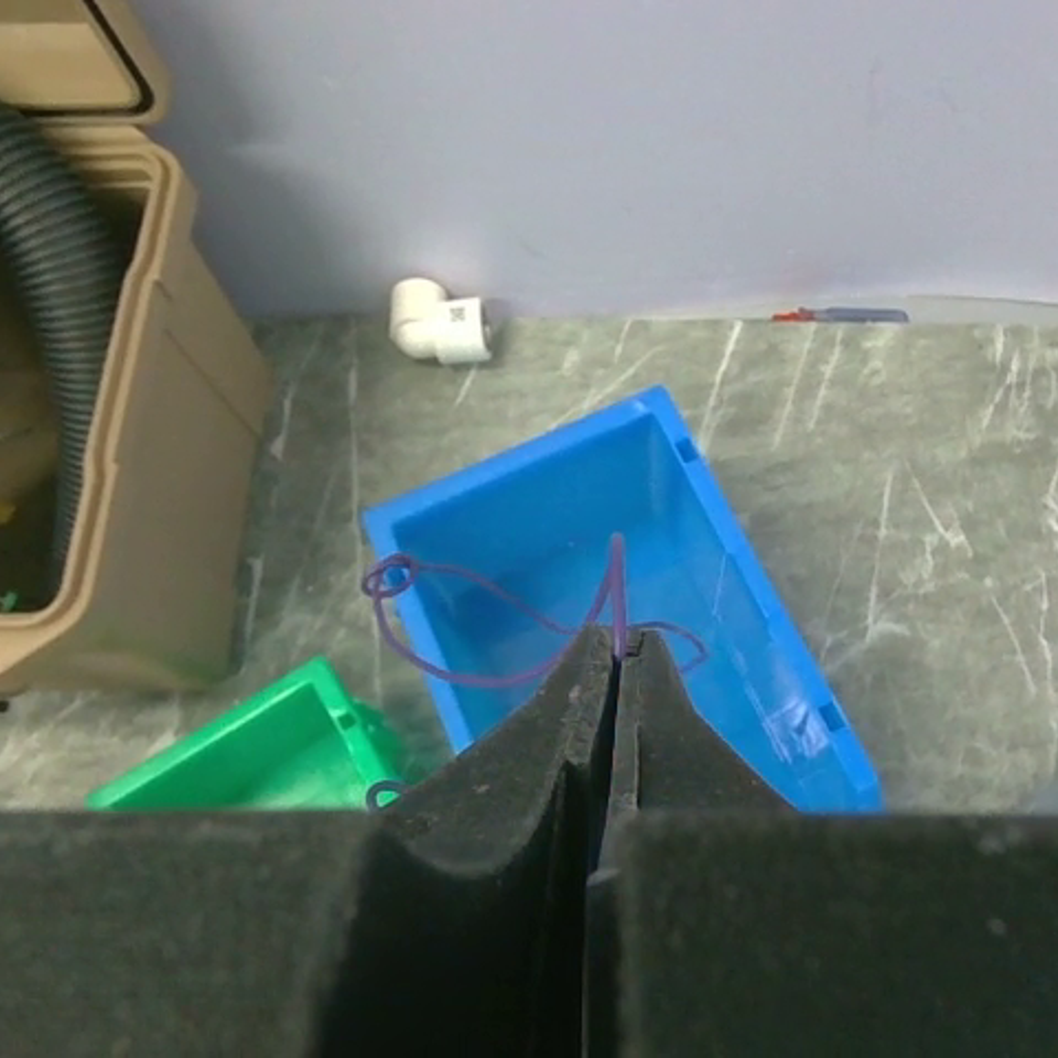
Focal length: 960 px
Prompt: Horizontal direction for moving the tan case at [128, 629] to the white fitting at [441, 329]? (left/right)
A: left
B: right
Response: B

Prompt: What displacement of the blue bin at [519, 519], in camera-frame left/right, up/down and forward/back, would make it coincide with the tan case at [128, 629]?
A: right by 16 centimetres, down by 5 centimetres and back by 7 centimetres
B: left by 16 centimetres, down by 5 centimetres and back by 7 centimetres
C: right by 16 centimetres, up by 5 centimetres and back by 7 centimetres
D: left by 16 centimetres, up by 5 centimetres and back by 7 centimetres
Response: B

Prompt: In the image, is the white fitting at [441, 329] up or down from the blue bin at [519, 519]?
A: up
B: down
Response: A

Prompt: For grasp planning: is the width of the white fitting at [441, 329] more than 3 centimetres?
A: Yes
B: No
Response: A

